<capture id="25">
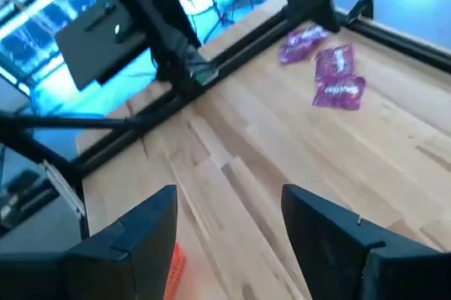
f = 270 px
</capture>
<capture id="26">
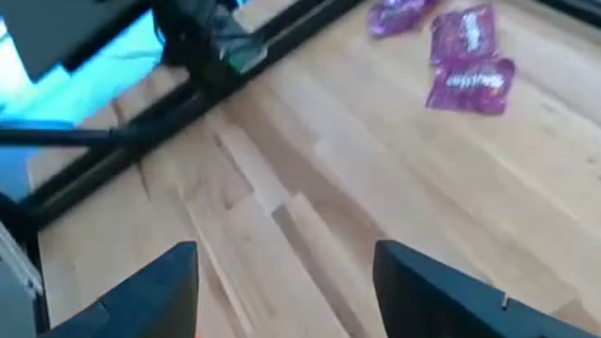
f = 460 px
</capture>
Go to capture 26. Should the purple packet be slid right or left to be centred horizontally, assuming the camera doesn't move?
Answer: left
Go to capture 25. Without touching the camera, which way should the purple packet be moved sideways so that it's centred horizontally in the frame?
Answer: left
